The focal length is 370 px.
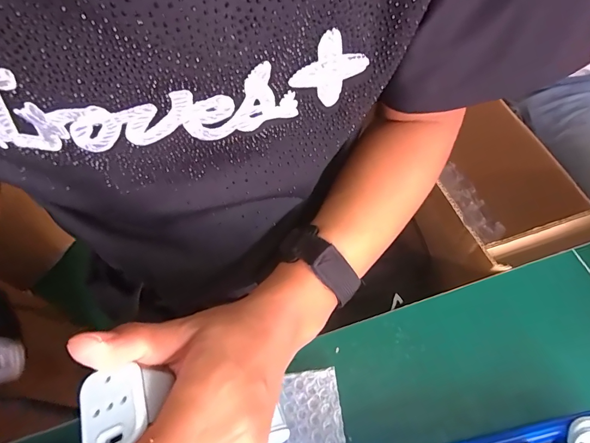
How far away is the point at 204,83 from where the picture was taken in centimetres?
17.5

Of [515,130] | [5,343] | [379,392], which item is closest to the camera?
[5,343]

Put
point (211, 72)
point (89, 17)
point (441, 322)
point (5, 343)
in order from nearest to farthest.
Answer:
point (89, 17), point (211, 72), point (5, 343), point (441, 322)

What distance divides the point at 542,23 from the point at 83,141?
258 millimetres

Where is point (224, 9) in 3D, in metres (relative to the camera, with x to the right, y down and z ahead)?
(-0.026, -0.082, 0.153)

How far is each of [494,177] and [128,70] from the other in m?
0.772

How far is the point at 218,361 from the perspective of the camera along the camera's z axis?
0.187 metres

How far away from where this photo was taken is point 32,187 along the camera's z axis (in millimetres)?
257

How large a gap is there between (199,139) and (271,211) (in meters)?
0.097

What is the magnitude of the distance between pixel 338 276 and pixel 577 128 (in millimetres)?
674

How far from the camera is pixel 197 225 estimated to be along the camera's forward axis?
0.303m

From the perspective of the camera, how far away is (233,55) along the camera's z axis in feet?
0.546

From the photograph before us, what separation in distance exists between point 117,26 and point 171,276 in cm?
20.5

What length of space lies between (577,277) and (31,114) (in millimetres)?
449

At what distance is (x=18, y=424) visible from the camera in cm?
27.4

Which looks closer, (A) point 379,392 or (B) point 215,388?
(B) point 215,388

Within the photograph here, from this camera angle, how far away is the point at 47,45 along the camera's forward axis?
16.1cm

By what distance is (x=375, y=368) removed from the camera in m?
0.309

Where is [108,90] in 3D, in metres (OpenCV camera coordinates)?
(-0.080, -0.056, 0.174)

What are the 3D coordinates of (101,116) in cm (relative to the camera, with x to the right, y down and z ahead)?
(-8.9, -4.8, 18.6)

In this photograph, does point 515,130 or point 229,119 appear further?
point 515,130

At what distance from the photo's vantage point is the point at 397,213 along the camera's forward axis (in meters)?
0.287

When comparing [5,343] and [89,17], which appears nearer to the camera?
[89,17]
